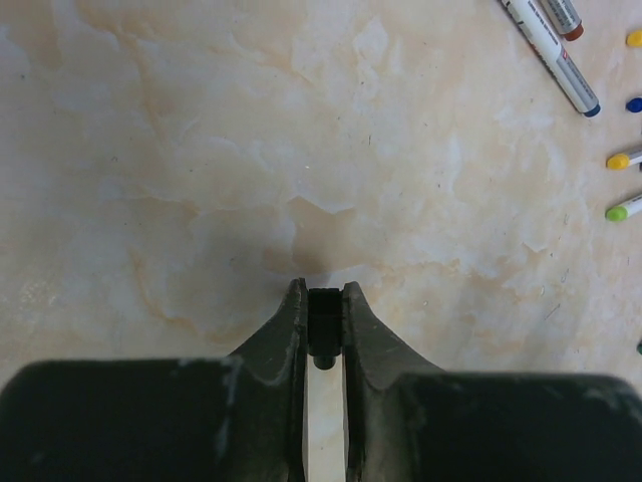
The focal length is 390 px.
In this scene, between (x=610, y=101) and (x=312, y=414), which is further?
(x=610, y=101)

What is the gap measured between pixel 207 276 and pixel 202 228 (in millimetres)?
17

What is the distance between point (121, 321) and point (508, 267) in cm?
19.6

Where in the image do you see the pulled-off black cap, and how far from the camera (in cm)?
(323,320), 12.6 cm

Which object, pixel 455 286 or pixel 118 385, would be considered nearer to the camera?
pixel 118 385

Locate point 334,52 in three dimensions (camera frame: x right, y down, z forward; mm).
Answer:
(3, -71, 146)

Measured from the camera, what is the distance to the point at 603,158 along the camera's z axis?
0.258 metres

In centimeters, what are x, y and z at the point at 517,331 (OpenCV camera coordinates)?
(11.7, 5.5, 23.8)

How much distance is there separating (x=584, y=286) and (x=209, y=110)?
27.4 cm

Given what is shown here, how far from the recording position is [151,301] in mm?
127

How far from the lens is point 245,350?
0.084m

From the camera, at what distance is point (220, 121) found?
0.423 ft

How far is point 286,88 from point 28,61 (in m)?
0.074

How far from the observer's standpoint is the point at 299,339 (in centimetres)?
9.3

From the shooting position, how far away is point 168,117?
0.121 meters

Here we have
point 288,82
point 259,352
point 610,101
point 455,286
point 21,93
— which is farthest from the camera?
point 610,101

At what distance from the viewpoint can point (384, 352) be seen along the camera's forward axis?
81mm

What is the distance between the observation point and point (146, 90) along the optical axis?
11.7 centimetres
